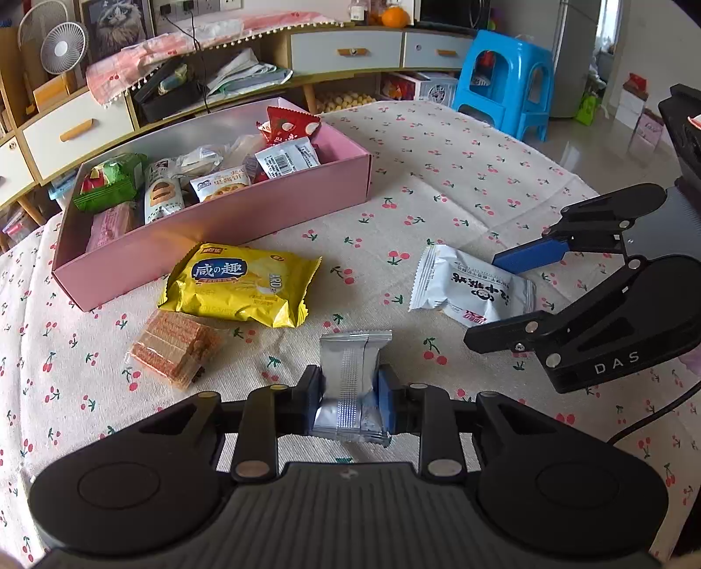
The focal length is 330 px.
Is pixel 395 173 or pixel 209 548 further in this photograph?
pixel 395 173

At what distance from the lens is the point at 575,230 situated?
0.161m

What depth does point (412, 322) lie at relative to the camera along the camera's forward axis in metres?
0.188

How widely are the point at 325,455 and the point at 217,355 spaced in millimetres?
80

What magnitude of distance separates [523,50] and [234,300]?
131.9cm

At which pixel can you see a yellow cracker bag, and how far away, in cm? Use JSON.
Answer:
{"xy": [241, 285], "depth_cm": 17.0}

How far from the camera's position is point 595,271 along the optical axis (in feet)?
0.719

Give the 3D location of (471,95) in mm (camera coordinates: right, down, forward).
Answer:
(506, -831, 1080)

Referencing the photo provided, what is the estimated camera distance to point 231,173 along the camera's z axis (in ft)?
0.781

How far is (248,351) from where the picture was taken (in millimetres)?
170

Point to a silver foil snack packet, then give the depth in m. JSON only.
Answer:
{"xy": [353, 376], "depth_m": 0.136}

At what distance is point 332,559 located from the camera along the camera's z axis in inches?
1.46

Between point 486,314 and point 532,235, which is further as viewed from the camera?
point 532,235

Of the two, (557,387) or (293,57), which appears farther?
(293,57)

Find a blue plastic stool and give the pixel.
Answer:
[508,75]

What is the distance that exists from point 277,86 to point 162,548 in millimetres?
1148

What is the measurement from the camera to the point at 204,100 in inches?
31.23

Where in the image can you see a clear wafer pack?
(175, 348)

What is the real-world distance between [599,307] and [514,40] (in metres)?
1.294

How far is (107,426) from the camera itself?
13.5 cm

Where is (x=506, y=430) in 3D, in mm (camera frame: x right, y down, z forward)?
(40, 33, 70)

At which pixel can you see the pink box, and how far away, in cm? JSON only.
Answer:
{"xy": [219, 232], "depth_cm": 20.7}
